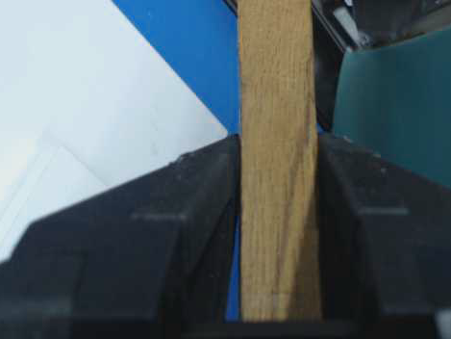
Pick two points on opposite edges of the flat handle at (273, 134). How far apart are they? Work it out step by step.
Real span: about 1.7 cm
Opposite edges: (242, 135), (317, 134)
Apparent span = sqrt((317 - 242)^2 + (135 - 134)^2) = 75 px
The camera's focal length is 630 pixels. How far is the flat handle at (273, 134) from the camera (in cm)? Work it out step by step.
Distance = focal length * real span / apparent span = 630 * 1.7 / 75 = 14.3 cm
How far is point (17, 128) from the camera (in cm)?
35.3
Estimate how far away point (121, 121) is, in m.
0.429
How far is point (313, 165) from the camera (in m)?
0.137
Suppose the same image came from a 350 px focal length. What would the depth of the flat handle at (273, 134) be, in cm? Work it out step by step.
Distance = focal length * real span / apparent span = 350 * 1.7 / 75 = 7.9 cm
